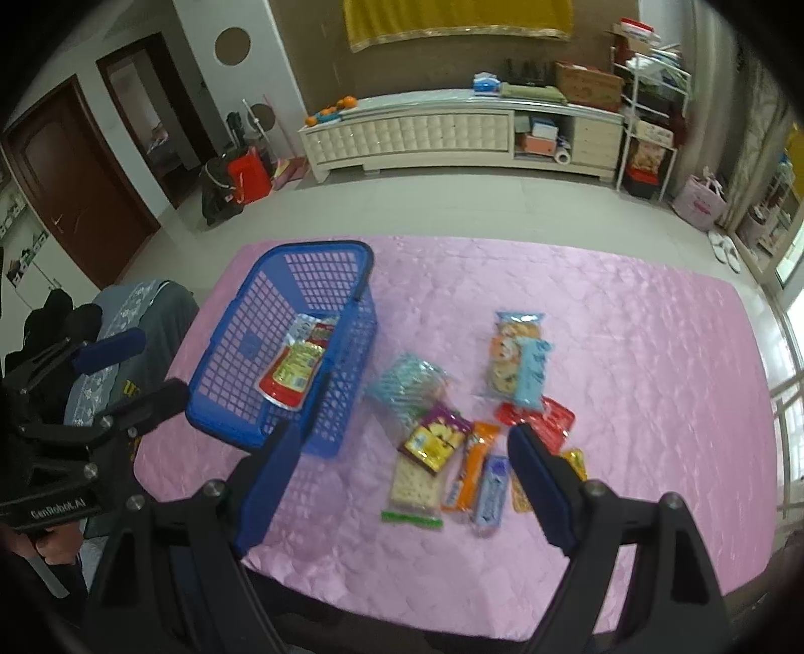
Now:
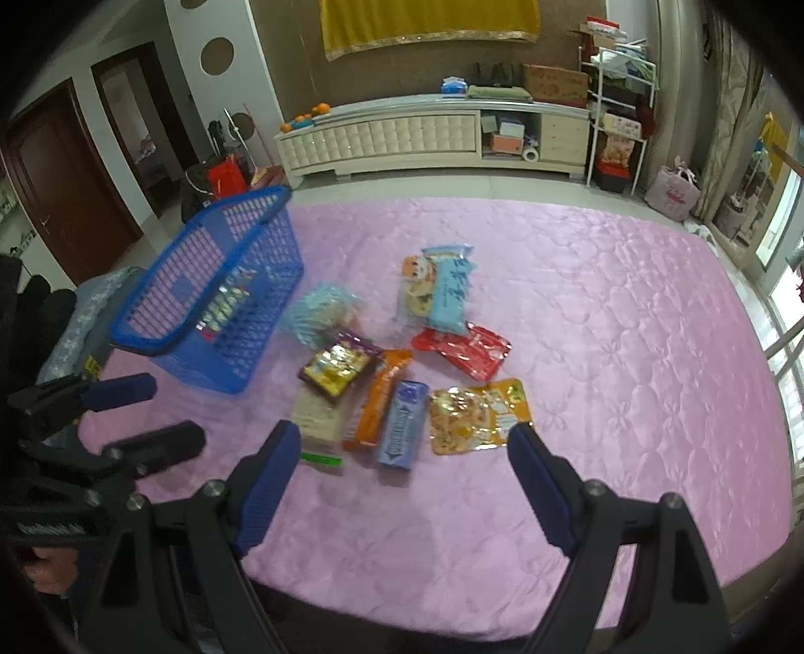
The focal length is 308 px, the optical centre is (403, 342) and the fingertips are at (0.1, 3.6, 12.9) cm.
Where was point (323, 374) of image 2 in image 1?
[423, 450]
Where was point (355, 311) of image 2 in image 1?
[443, 383]
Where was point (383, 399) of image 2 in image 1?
[478, 472]
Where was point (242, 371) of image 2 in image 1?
[330, 434]
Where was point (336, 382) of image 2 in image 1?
[436, 457]
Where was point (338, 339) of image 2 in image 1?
[433, 414]
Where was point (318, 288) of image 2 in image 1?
[407, 359]
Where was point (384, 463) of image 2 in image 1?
[480, 524]
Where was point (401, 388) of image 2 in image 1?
[493, 462]
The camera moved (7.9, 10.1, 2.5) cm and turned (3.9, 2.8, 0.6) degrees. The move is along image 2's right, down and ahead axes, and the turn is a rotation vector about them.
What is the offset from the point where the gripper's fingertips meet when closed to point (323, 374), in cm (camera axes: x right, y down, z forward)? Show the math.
In image 1: (423, 450)
Lens distortion: small
Without the rotation = (423, 450) rotated by (-3.9, -2.8, -0.6) degrees = (410, 474)
Parallax in y = 474 - 374 = 100 px
Pixels from centre = 474 - 342 = 132 px
Depth = (focal length · move down - pixels from centre · move ahead) / parallax = (308 · 10.1 - 132 · 2.5) / 100 = (3110.8 - 330) / 100 = 2780.8 / 100 = 27.8 cm
Right of the camera ≈ -7.4 cm
Down from the camera ≈ 3.0 cm
From the fingertips = (right, down, depth) - fingertips = (-7.4, 3.0, 27.8) - (0.1, 3.6, 12.9) = (-7.5, -0.6, 14.9) cm
Would closing now pinch that exact spot? no
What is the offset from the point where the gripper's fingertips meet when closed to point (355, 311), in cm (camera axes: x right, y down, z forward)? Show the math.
In image 1: (443, 383)
Lens distortion: small
Without the rotation = (443, 383) rotated by (-3.9, -2.8, -0.6) degrees = (429, 404)
Parallax in y = 404 - 311 = 93 px
Pixels from centre = 404 - 342 = 62 px
Depth = (focal length · move down - pixels from centre · move ahead) / parallax = (308 · 10.1 - 62 · 2.5) / 93 = (3110.8 - 155) / 93 = 2955.8 / 93 = 31.8 cm
Right of the camera = (x - centre x) · depth / focal length = (355 - 403) · 31.8 / 308 = -5.0 cm
Down from the camera = (y - centre y) · depth / focal length = (311 - 342) · 31.8 / 308 = -3.2 cm
From the fingertips = (right, down, depth) - fingertips = (-5.0, -3.2, 31.8) - (0.1, 3.6, 12.9) = (-5.1, -6.8, 18.9) cm
Would closing now pinch that exact spot? no
